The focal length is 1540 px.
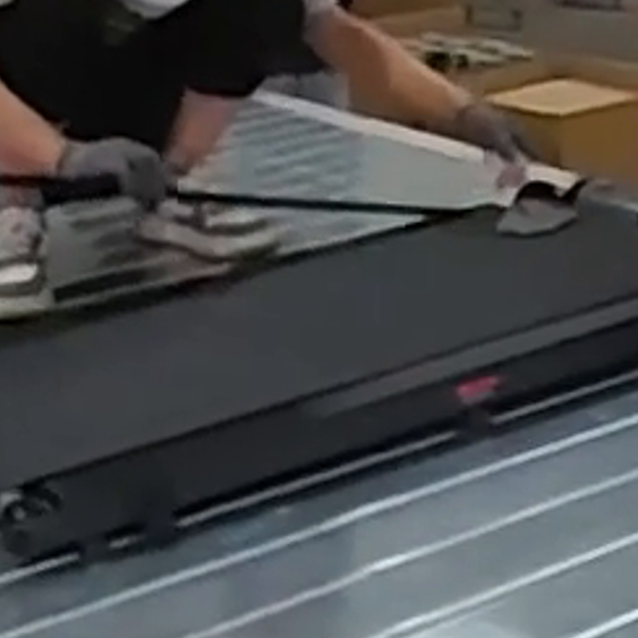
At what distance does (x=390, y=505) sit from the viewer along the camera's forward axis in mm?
1533

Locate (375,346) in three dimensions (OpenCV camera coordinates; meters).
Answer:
(0.076, 0.038, 2.088)

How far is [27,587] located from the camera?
140.8cm

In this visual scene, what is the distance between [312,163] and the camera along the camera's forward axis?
2.979 m

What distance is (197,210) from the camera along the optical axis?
2.438 metres

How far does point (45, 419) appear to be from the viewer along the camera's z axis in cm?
189.8

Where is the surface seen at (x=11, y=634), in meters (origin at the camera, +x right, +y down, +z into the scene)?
(-0.268, 0.275, 1.330)

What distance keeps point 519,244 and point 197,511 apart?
806mm

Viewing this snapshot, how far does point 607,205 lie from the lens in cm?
214.1

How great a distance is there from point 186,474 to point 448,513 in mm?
262

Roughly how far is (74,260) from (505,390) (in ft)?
3.081

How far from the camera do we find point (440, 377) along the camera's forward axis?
1710mm

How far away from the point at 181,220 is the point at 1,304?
13.98 inches

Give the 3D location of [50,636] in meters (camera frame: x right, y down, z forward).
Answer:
(-0.234, 0.277, 1.330)

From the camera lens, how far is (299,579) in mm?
1453

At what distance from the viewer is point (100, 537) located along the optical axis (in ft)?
4.779

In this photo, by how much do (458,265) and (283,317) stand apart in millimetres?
252

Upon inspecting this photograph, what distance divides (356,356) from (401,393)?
41.4cm
